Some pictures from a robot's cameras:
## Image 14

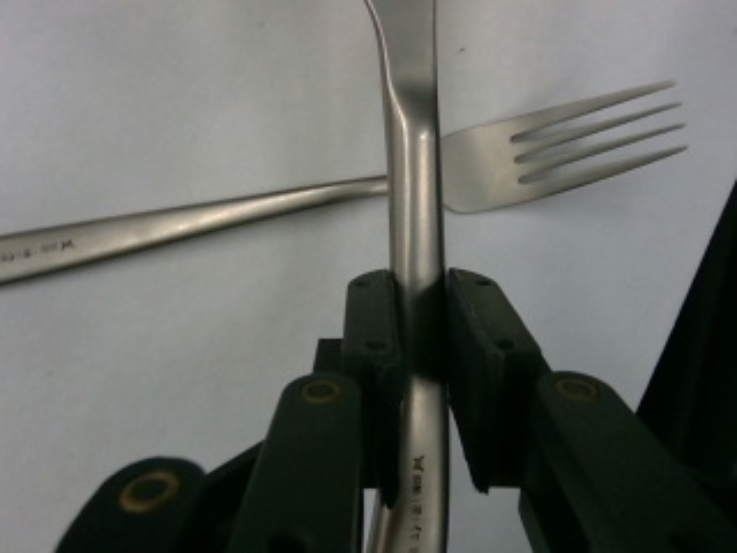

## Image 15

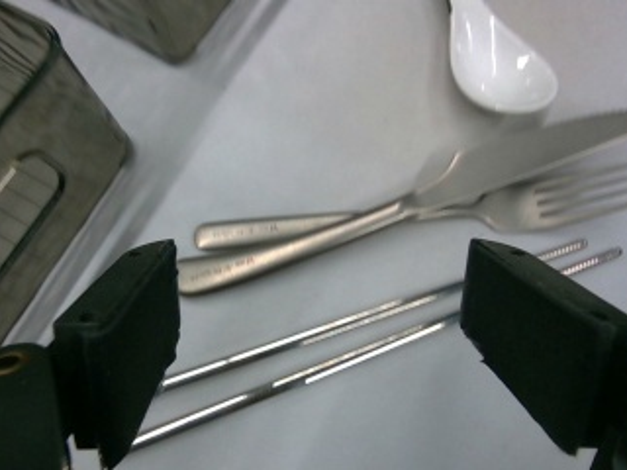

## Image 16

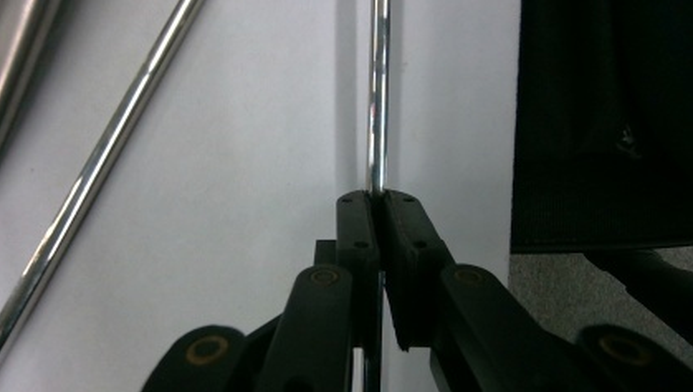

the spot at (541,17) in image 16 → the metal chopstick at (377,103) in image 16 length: 13.2 cm
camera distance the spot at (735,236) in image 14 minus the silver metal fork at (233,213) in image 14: 2.0 cm
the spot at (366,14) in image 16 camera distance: 10.6 cm
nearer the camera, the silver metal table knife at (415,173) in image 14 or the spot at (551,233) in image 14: The silver metal table knife at (415,173) in image 14
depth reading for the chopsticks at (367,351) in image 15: 18.4 cm
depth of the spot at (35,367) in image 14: 13.2 cm
